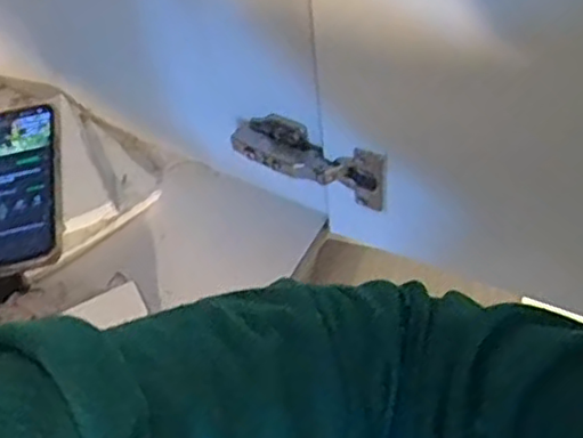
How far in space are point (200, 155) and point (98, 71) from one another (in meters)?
0.110

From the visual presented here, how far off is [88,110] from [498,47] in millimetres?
413

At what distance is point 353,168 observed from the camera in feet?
1.740

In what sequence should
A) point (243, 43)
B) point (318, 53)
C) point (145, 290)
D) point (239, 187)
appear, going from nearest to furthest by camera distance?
point (318, 53)
point (243, 43)
point (145, 290)
point (239, 187)

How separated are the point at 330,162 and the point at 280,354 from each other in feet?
0.894

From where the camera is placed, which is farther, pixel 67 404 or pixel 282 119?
pixel 282 119

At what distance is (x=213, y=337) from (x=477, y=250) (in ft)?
1.025

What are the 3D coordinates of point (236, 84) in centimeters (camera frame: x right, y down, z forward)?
(-4.0, -9.7, 53.7)

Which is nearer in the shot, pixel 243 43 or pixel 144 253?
pixel 243 43

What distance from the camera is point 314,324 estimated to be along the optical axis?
0.289m

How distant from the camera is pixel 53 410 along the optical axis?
21.1 cm

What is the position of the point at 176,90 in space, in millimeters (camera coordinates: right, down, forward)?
(-91, -101, 586)

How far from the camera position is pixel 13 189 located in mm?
599

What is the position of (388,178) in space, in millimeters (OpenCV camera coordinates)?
(68, -28, 518)

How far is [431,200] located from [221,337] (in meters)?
0.276

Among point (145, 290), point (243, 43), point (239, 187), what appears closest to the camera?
point (243, 43)

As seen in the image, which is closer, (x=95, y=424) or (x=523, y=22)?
(x=95, y=424)

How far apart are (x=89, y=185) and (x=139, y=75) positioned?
3.84 inches

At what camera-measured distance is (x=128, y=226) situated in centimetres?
61.5

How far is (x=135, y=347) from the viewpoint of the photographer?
0.825 feet

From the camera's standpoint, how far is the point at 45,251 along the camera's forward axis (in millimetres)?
570

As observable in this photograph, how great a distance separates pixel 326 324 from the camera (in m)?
0.292

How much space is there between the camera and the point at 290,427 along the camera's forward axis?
0.271m
